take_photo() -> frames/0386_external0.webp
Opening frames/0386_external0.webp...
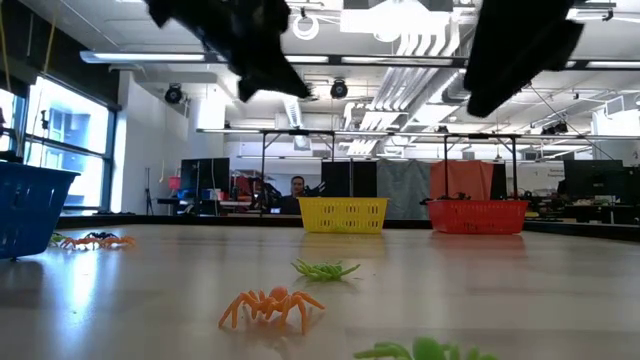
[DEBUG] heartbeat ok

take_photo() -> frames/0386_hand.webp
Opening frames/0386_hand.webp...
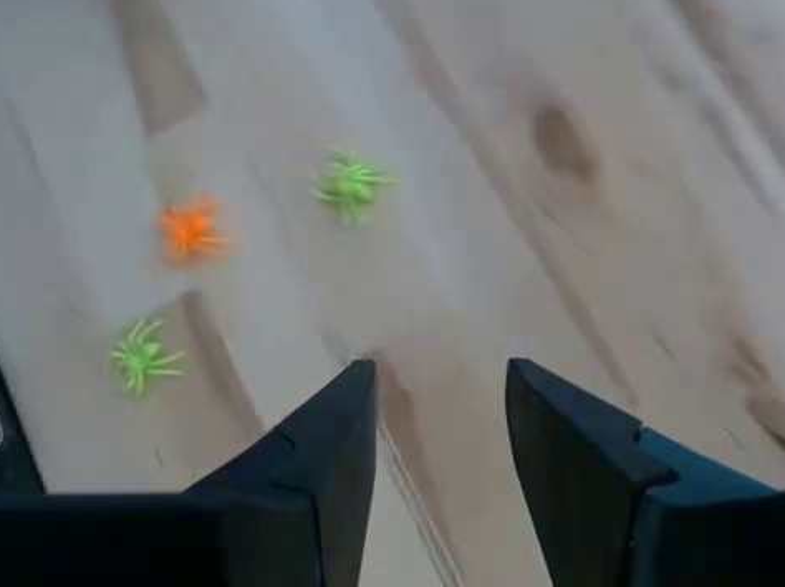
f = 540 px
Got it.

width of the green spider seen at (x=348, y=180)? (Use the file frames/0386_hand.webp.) The width of the green spider seen at (x=348, y=180) is 0.024 metres.
